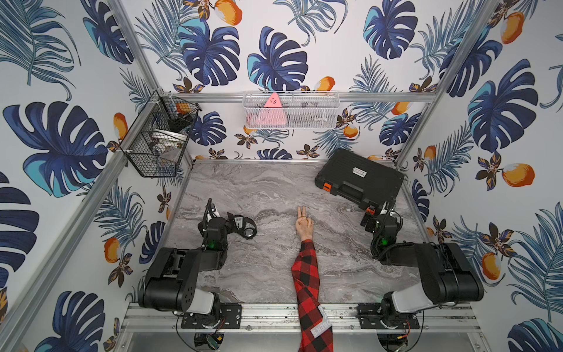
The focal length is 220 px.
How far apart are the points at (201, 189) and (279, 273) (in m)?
0.593
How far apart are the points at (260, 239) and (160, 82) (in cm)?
78.5
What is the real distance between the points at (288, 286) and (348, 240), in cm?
32.3
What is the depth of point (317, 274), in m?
0.818
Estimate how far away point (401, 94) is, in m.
0.968
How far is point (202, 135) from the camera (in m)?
1.155
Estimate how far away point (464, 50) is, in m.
0.798
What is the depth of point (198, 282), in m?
0.835
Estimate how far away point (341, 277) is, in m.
0.849
